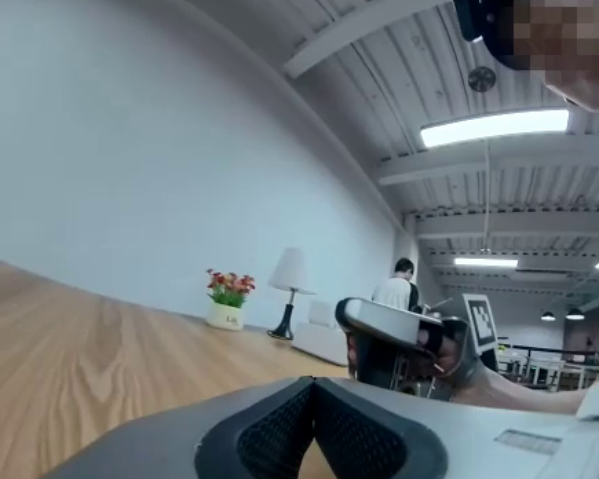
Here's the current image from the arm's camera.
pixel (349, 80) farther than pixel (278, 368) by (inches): 55
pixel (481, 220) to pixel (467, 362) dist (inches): 143
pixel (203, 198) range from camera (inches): 47
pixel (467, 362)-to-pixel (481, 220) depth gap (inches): 97
